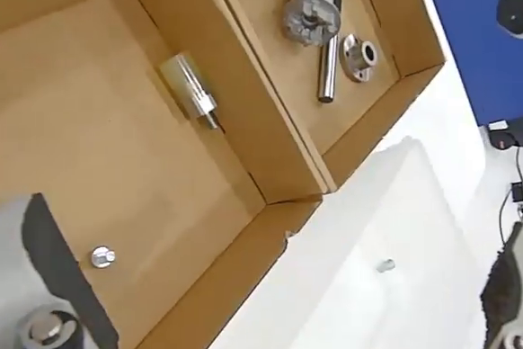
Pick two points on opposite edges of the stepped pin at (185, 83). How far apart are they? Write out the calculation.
Physical span ~ 6.0 cm
Edge pixels: (170, 57), (212, 129)
Span in the image = sqrt((212 - 170)**2 + (129 - 57)**2) = 83 px
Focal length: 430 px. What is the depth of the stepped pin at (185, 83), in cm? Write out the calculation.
Distance = focal length * physical span / span in the image = 430 * 6.0 / 83 = 31.1 cm
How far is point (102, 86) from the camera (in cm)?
28.6
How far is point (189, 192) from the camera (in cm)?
32.5
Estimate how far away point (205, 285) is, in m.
0.309
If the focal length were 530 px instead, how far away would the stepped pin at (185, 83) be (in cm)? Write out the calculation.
Distance = focal length * physical span / span in the image = 530 * 6.0 / 83 = 38.3 cm
